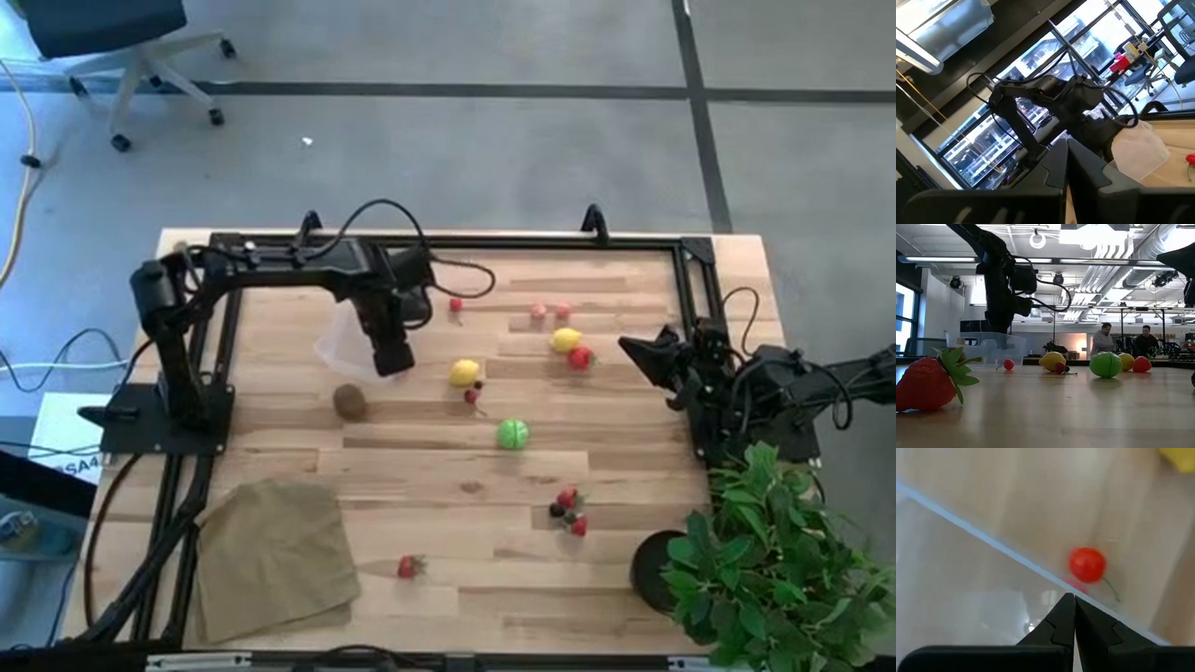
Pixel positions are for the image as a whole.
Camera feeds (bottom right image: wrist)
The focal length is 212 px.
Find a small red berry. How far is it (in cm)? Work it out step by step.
Position in the image: (1088, 564)
Edge pixels: (1068, 565), (1105, 565)
Size in pixels = 1105 − 1068 = 37 px
Real size ≈ 2.6 cm
Distance = focal length × real size / size in pixels = 212 × 2.6 / 37 = 14.9 cm
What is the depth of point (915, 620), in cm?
14.2
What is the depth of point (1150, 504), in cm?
14.7
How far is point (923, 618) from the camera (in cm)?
14.2
